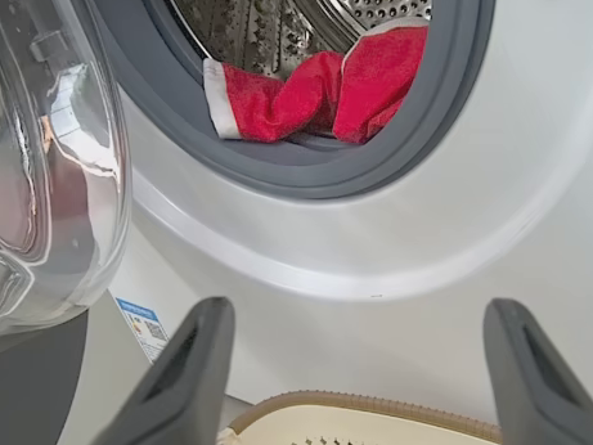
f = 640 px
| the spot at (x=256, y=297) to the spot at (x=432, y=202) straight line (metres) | 0.211 |
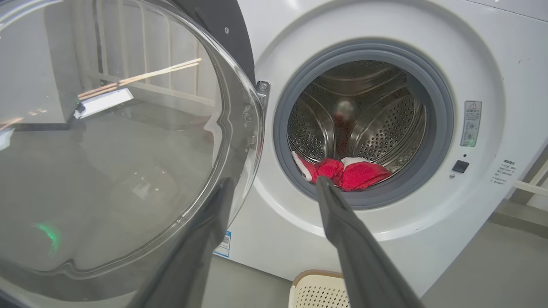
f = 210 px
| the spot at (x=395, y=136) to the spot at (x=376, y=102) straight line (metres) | 0.129 |
